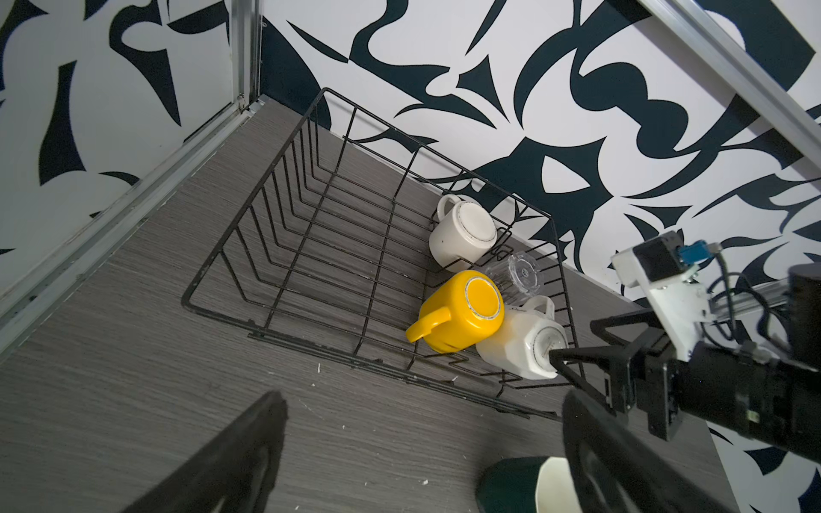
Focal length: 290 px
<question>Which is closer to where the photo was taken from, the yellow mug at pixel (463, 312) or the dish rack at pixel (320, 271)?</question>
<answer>The yellow mug</answer>
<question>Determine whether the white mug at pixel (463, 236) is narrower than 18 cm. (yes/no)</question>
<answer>Yes</answer>
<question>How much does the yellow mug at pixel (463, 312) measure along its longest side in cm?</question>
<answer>11.2 cm</answer>
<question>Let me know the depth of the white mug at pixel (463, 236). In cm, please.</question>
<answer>42.2 cm</answer>
